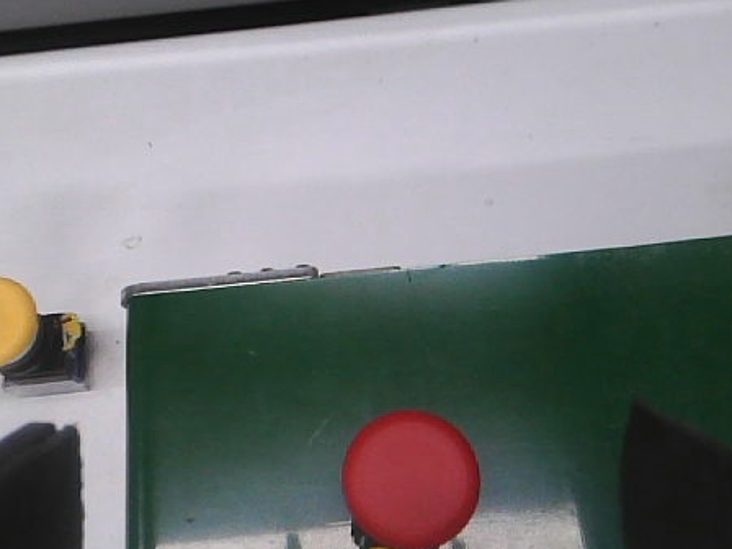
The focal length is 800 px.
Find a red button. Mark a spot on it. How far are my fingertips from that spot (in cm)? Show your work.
Where the fingertips would meet: pixel (350, 521), depth ≈ 11.6 cm
Red button: pixel (410, 468), depth ≈ 22.4 cm
Forward = object depth - fingertip depth = 22.4 - 11.6 = 10.8 cm
Right of the fingertips ≈ 1.7 cm
Down from the fingertips ≈ 1.6 cm
Total distance = √(forward² + right² + down²) = √(10.8² + 1.7² + 1.6²) = 11.0 cm
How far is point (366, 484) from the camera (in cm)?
22.4
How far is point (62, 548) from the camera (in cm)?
10.7
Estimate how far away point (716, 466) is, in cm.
9.6
